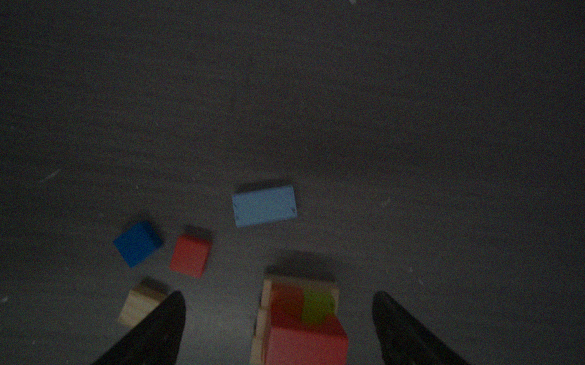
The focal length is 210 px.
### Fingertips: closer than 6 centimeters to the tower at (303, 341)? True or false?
False.

